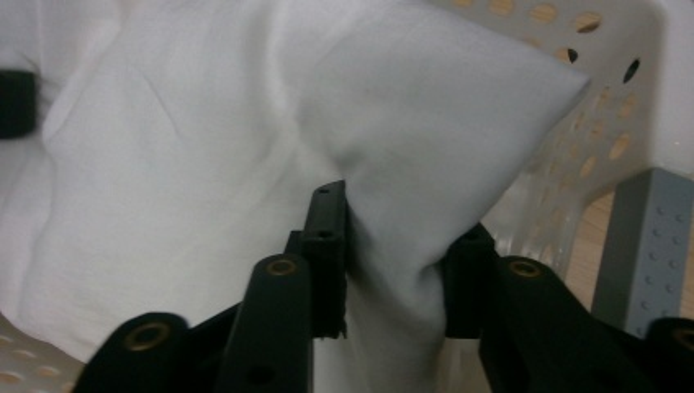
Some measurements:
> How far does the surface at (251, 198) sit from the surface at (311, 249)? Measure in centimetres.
Around 8.0 centimetres
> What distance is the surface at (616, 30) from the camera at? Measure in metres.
Around 0.122 metres
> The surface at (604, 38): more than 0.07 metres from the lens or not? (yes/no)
Yes
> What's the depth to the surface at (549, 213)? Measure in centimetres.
Around 14.4 centimetres
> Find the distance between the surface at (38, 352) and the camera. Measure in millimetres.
Around 170 millimetres
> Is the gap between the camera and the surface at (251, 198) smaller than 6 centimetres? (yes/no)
No
